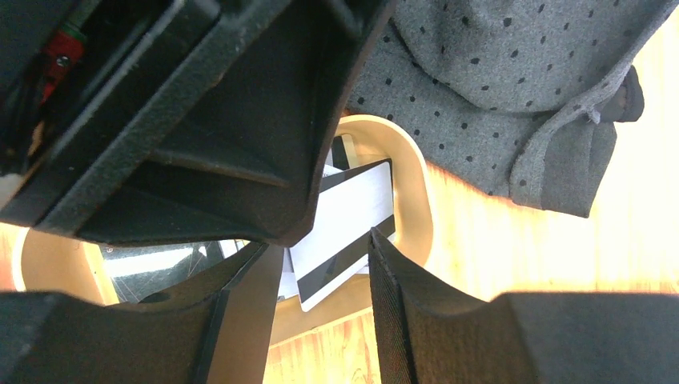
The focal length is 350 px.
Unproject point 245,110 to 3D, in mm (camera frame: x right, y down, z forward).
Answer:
(-20, -18, 77)

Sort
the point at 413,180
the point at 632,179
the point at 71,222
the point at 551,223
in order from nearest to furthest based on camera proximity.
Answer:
the point at 71,222 < the point at 413,180 < the point at 551,223 < the point at 632,179

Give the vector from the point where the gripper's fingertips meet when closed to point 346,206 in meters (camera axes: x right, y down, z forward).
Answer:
(0.011, -0.011, 0.032)

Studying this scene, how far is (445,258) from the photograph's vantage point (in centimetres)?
24.7

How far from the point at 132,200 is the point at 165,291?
2.3cm

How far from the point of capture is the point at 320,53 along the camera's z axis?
0.244 ft

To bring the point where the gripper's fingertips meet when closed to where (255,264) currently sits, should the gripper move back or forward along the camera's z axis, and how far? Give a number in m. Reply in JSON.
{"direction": "back", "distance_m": 0.050}

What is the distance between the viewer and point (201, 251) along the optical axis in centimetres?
18.5

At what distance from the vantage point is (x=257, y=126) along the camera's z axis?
81mm

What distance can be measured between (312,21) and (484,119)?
186 millimetres

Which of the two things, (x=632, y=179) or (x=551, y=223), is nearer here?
(x=551, y=223)

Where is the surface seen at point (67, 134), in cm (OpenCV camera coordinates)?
(-3.9, -0.8, 4.9)

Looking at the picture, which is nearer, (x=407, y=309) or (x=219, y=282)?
(x=407, y=309)

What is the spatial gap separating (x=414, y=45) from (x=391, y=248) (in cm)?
13.5

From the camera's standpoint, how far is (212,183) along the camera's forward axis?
0.288 feet

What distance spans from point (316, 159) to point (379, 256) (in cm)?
3.6

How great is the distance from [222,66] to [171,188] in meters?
0.04

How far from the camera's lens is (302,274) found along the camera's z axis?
16.4 centimetres

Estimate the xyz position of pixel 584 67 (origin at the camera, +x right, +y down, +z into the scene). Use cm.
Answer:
(16.0, -7.9, 22.0)

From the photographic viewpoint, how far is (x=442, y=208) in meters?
0.24

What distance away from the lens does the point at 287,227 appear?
117 mm

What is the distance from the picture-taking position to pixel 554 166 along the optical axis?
23.1 cm

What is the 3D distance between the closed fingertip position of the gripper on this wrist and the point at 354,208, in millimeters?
41

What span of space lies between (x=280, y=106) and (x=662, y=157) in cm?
38.7

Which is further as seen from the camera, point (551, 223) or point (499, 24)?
point (551, 223)

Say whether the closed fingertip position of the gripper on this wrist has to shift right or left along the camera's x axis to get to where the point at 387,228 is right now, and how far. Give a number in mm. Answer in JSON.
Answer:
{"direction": "right", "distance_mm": 37}

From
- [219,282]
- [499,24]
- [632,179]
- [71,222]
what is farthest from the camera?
[632,179]
